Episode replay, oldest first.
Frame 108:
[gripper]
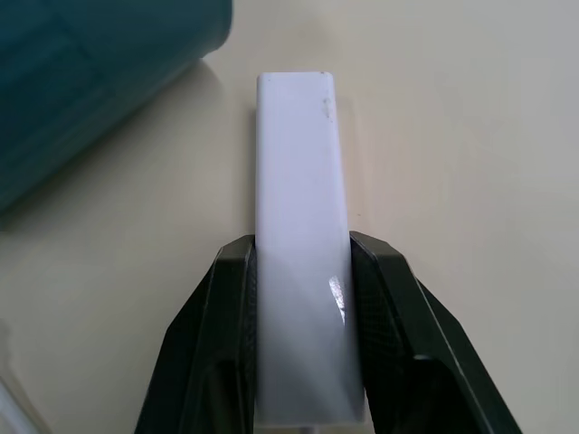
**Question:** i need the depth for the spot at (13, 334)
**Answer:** 91 millimetres

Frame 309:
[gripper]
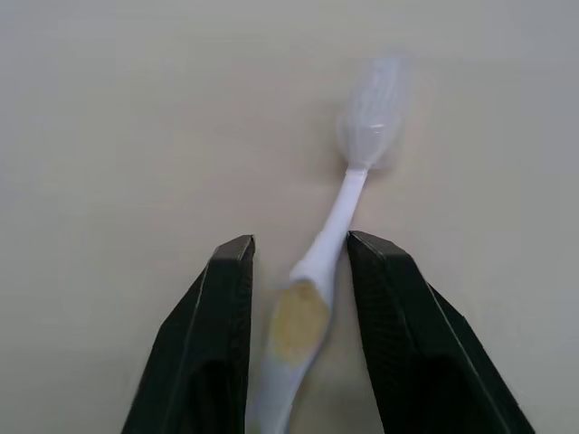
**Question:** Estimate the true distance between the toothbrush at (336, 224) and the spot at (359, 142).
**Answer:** 28 millimetres

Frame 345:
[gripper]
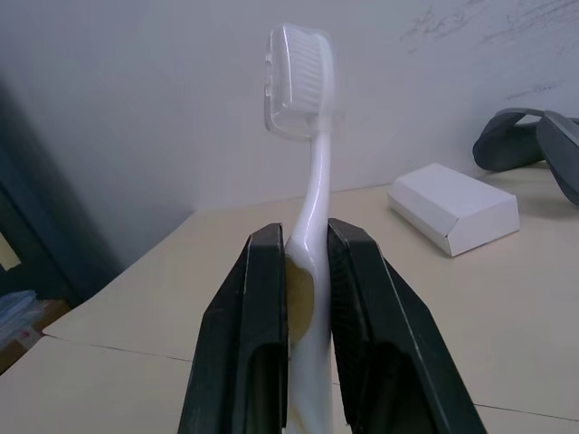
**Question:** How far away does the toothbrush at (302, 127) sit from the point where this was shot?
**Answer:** 115 millimetres

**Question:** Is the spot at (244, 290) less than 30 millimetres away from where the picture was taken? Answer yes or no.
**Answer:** no

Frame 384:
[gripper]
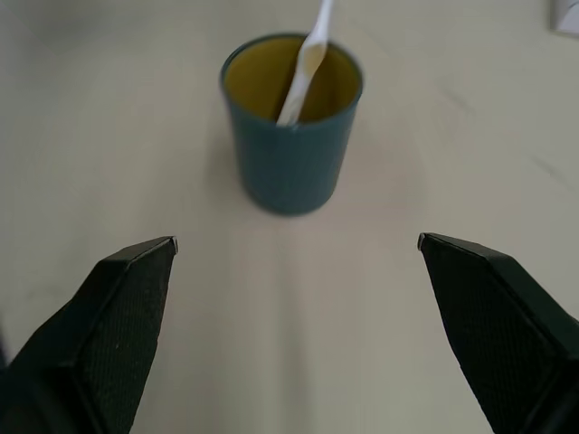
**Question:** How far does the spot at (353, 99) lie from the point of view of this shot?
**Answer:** 203 millimetres

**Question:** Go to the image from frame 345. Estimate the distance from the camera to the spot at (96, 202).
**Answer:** 847 millimetres

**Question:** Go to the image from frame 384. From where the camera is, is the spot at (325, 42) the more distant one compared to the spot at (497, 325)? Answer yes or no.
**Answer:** yes

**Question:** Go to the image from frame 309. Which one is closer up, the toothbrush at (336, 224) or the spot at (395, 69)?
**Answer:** the toothbrush at (336, 224)

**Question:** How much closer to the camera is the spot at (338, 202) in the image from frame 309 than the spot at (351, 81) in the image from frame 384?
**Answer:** 102 millimetres

